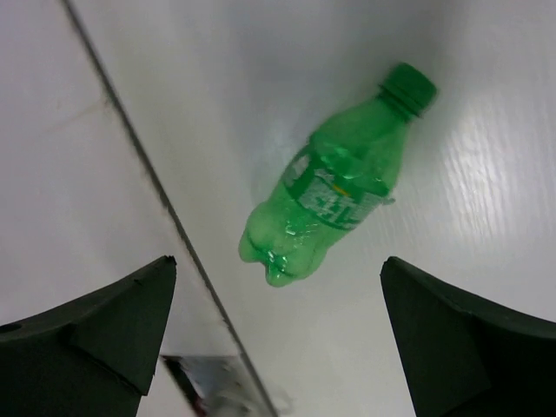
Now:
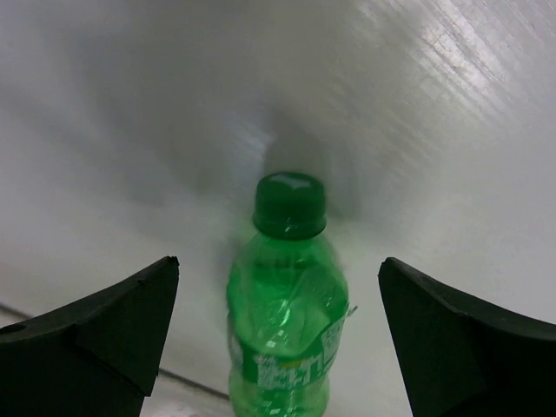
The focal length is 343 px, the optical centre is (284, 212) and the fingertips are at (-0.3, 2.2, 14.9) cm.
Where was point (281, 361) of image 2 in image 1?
[336, 182]
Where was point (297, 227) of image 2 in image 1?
[410, 96]
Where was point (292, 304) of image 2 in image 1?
[369, 149]
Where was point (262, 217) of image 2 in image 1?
[390, 79]
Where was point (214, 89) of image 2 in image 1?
out of view
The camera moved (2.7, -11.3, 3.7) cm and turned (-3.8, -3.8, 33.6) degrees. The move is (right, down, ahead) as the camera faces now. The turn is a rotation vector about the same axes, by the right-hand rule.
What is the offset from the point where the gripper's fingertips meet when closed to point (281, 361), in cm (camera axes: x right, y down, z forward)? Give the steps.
Match in image 1: (336, 182)
Lens distortion: small
Without the rotation = (336, 182) rotated by (3.8, 3.8, -33.6) degrees = (326, 129)
Disparity in y = 129 - 361 = -232 px
Pixels from centre = 129 - 212 = -83 px
Depth = (focal length · move down - pixels from centre · move ahead) / disparity = (343 · (-11.3) - (-83) · 3.7) / (-232) = (-3875.9 - (-307.1)) / (-232) = -3568.8 / (-232) = 15.4 cm
Right of the camera = (x - centre x) · depth / focal length = (281 - 284) · 15.4 / 343 = -0.1 cm
Down from the camera = (y - centre y) · depth / focal length = (361 - 212) · 15.4 / 343 = 6.7 cm
Offset = (right, down, depth) - fingertips = (-0.1, 6.7, 15.4) - (-0.3, 2.2, 14.9) = (0.2, 4.5, 0.5) cm
Between the fingers? no
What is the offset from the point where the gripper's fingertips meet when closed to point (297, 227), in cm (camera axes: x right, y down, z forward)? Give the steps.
Match in image 1: (410, 96)
Lens distortion: small
Without the rotation = (410, 96) rotated by (3.8, 3.8, -33.6) degrees = (342, 8)
Disparity in y = 8 - 227 = -219 px
Pixels from centre = 8 - 212 = -204 px
Depth = (focal length · move down - pixels from centre · move ahead) / disparity = (343 · (-11.3) - (-204) · 3.7) / (-219) = (-3875.9 - (-754.8)) / (-219) = -3121.1 / (-219) = 14.3 cm
Right of the camera = (x - centre x) · depth / focal length = (297 - 284) · 14.3 / 343 = 0.5 cm
Down from the camera = (y - centre y) · depth / focal length = (227 - 212) · 14.3 / 343 = 0.6 cm
Offset = (right, down, depth) - fingertips = (0.5, 0.6, 14.3) - (-0.3, 2.2, 14.9) = (0.8, -1.6, -0.6) cm
Between the fingers? maybe
